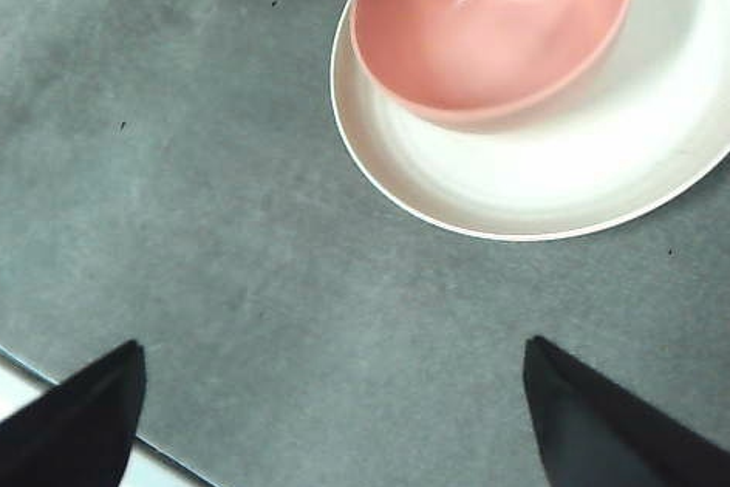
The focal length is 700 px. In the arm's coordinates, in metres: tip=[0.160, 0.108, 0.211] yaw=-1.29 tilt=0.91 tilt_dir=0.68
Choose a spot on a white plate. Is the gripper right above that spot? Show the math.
White plate: pixel (642, 127)
Going straight down, the gripper lands at: (550, 458)
Offset right in the picture ≈ 0.058 m
Offset up in the picture ≈ 0.135 m
Picture right, in the arm's axes = (cos(yaw), sin(yaw)) = (cos(-1.29), sin(-1.29)) = (0.277, -0.961)
Picture up, in the arm's axes = (-sin(yaw), cos(yaw)) = (0.961, 0.277)
Move = offset right * picture right + offset up * picture up = 0.058 * (0.277, -0.961) + 0.135 * (0.961, 0.277) = (0.146, -0.018) m
Goal = tip + move = (0.160, 0.108) + (0.146, -0.018) = (0.306, 0.090) m
Length of the move = sqrt(0.146^2 + (-0.018)^2) = 0.147 m
Lined up (within 0.02 m)? 0.147 >= 0.02, so no
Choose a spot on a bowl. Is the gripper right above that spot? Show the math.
Bowl: pixel (470, 37)
Going straight down, the gripper lands at: (550, 458)
Offset right in the picture ≈ -0.014 m
Offset up in the picture ≈ 0.205 m
Picture right, in the arm's axes = (cos(yaw), sin(yaw)) = (cos(-1.29), sin(-1.29)) = (0.277, -0.961)
Picture up, in the arm's axes = (-sin(yaw), cos(yaw)) = (0.961, 0.277)
Move = offset right * picture right + offset up * picture up = -0.014 * (0.277, -0.961) + 0.205 * (0.961, 0.277) = (0.193, 0.070) m
Goal = tip + move = (0.160, 0.108) + (0.193, 0.070) = (0.353, 0.178) m
Length of the move = sqrt(0.193^2 + 0.070^2) = 0.205 m
Lined up (within 0.02 m)? 0.205 >= 0.02, so no
